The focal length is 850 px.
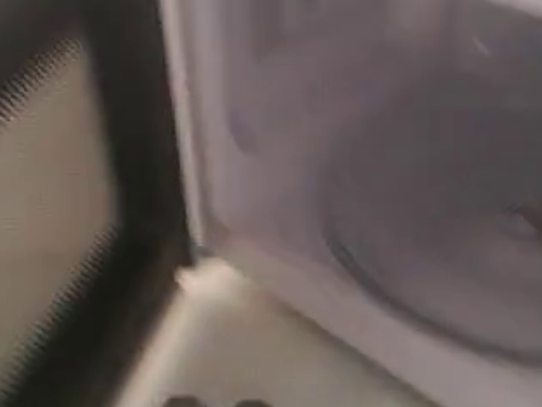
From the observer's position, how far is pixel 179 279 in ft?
1.741

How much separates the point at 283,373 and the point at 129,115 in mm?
168

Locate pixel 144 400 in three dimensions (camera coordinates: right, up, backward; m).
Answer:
(-0.069, -0.108, -0.462)

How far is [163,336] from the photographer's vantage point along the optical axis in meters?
0.503

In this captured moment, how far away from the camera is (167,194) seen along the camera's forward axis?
49.7 centimetres

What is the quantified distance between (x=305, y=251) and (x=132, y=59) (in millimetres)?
139

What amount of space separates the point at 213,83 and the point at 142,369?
6.62 inches

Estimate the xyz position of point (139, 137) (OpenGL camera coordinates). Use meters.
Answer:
(-0.074, 0.037, -0.479)

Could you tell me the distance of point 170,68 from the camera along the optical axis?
16.73 inches

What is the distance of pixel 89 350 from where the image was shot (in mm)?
476

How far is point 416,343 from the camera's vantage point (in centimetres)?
40.6

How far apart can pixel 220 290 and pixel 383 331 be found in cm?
14.0

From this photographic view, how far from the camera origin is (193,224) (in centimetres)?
47.4

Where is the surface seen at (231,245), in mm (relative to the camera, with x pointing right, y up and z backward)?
(-22, -23, -468)

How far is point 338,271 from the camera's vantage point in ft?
1.488

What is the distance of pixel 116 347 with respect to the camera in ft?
1.576
